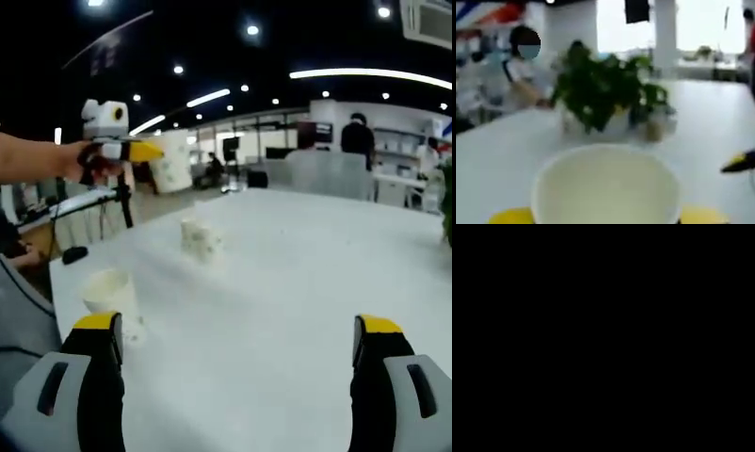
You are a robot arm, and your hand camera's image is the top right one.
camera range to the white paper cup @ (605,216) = 128 millimetres.
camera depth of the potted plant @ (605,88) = 661 millimetres.
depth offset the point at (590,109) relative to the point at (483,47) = -2947 millimetres.
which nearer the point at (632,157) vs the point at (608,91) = The point at (632,157).
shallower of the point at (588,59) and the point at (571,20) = The point at (588,59).
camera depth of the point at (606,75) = 699 millimetres.
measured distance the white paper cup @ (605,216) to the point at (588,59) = 677 millimetres.
